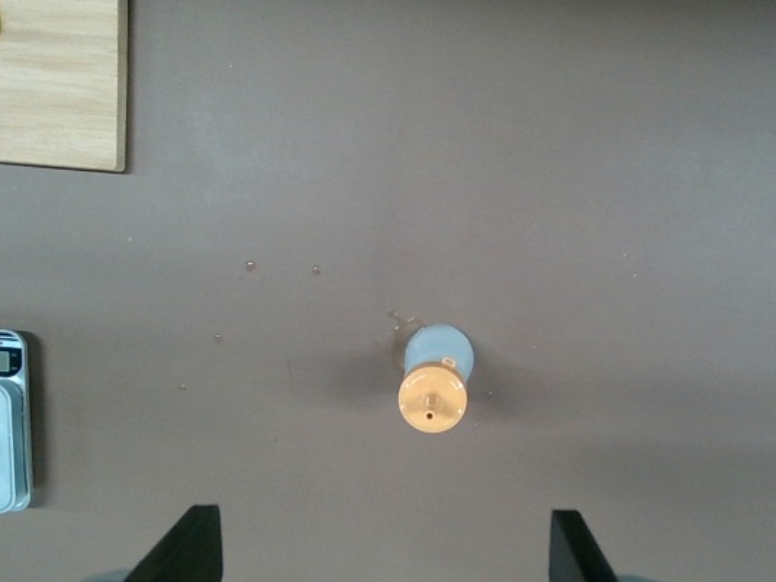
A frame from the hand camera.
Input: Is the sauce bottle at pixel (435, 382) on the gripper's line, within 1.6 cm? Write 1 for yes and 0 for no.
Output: 0
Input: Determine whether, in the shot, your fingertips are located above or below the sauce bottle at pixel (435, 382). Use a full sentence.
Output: In the shot, the fingertips are below the sauce bottle at pixel (435, 382).
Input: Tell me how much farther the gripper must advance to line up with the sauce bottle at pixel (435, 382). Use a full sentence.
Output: Projected onto the approach axis, the distance from the fingertips to the sauce bottle at pixel (435, 382) comes to 10.4 in.
